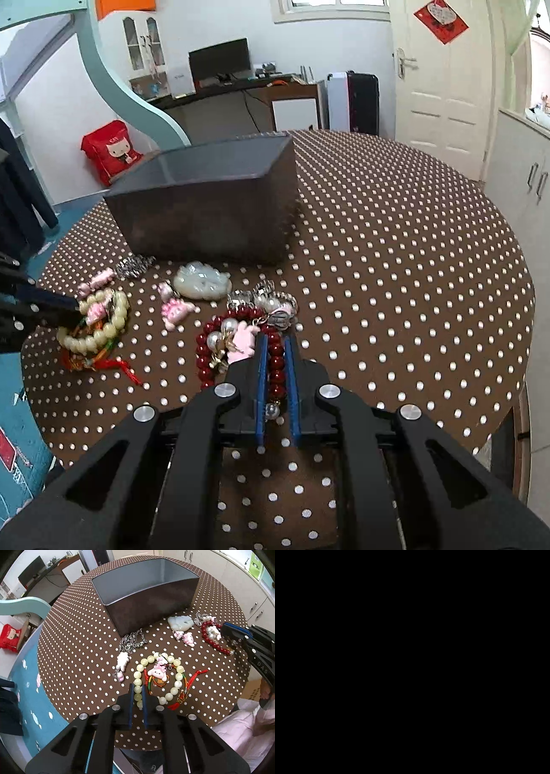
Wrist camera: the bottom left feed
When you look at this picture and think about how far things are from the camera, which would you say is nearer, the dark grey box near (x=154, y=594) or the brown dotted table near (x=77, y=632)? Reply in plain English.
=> The dark grey box sits closer.
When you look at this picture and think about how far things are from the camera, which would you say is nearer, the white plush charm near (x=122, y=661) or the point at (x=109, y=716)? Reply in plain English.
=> The point at (x=109, y=716) sits closer.
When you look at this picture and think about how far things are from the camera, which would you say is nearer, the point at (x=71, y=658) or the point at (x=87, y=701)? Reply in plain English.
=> The point at (x=87, y=701) sits closer.
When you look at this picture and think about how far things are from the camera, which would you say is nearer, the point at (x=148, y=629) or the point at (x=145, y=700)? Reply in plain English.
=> The point at (x=145, y=700) sits closer.
